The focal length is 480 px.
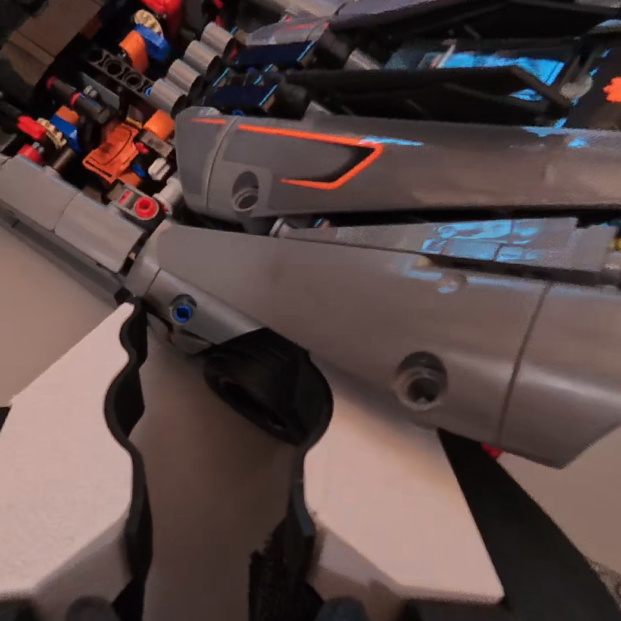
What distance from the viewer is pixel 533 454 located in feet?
0.240

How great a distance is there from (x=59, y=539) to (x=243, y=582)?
0.115 metres

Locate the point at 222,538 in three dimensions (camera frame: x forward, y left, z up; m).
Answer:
(0.158, 0.032, -0.080)

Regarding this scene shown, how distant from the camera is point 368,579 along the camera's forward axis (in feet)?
0.209

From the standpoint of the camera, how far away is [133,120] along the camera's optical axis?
0.149 meters

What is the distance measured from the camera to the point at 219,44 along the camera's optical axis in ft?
0.509

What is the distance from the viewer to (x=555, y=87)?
98 millimetres

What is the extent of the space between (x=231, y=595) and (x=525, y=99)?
0.520 feet

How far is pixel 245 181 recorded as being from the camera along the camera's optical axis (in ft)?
0.365

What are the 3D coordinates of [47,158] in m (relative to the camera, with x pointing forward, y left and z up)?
(0.140, 0.083, 0.047)

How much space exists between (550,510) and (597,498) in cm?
2.0

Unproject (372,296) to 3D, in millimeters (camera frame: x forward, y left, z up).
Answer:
(84, -9, 2)

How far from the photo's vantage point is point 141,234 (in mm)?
129

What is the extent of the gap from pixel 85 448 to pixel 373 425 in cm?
5.2

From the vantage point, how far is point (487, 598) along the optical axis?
0.063 meters

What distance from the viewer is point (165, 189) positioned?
0.442ft
